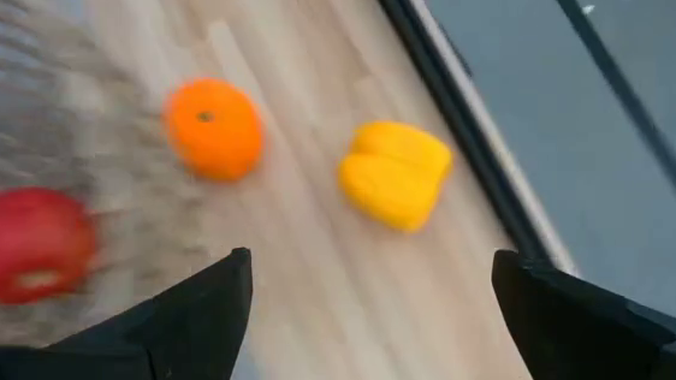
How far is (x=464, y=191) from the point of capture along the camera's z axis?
0.345 m

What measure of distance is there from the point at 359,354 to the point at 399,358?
33mm

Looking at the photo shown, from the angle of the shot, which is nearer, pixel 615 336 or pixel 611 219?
pixel 615 336

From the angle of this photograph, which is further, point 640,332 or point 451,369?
point 451,369

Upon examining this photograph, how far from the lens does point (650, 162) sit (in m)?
1.393

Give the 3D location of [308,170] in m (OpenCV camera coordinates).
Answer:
(-0.025, -0.017, 0.335)

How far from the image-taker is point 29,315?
0.283m

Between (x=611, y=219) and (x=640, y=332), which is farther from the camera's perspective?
(x=611, y=219)

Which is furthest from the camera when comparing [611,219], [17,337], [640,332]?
[611,219]

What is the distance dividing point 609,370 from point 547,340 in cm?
1.6

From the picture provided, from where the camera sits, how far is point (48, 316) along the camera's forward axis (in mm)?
285

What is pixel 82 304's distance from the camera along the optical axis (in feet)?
0.951

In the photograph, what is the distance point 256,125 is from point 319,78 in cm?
8.6

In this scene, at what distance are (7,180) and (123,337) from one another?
0.327 m

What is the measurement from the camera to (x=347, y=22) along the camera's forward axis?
368mm

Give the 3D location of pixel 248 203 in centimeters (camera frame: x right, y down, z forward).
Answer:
(-7.4, 1.1, 32.3)

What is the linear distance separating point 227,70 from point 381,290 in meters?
0.231

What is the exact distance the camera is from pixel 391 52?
1.198ft

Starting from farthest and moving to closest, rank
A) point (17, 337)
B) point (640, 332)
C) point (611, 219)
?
point (611, 219)
point (17, 337)
point (640, 332)

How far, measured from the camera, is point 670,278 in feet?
4.223

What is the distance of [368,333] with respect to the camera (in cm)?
30.5

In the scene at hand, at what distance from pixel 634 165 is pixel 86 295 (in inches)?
65.91

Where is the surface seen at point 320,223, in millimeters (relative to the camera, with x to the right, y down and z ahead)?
(-14, 27, 325)
